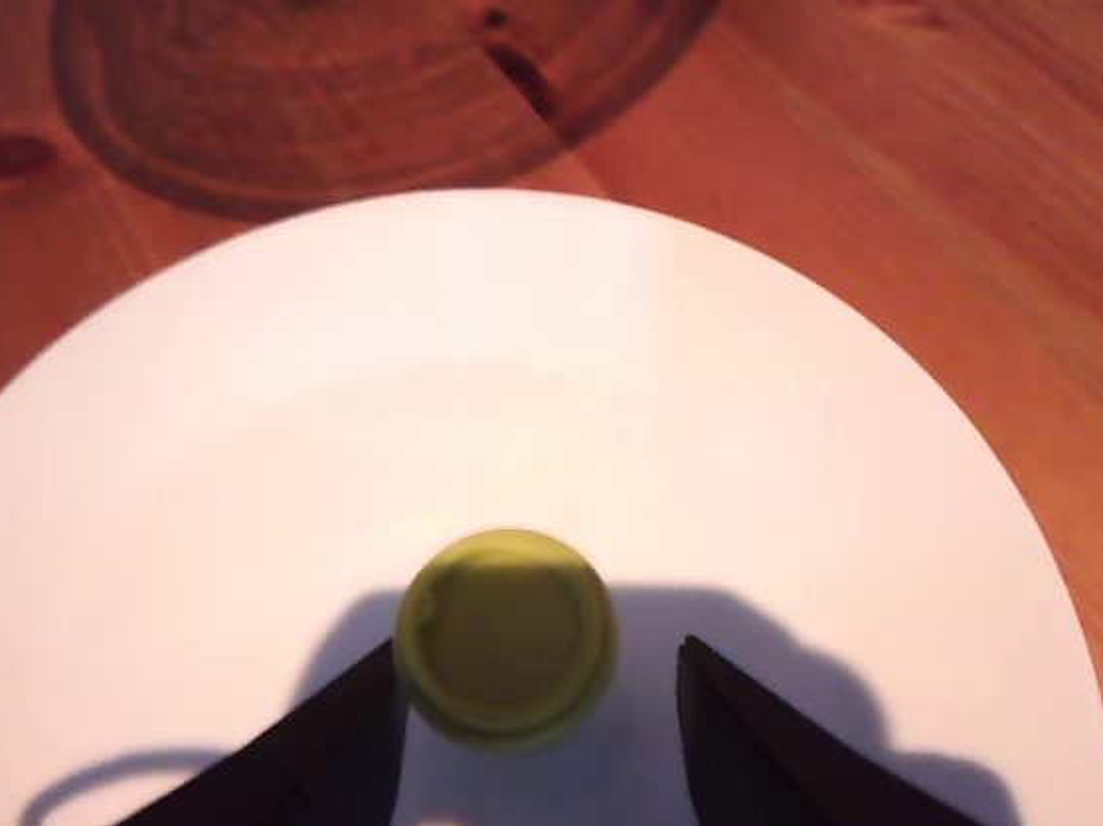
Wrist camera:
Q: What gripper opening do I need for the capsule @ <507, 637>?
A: Maybe 3.0 centimetres.
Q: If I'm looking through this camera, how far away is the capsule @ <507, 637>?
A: About 12.2 centimetres from the camera.
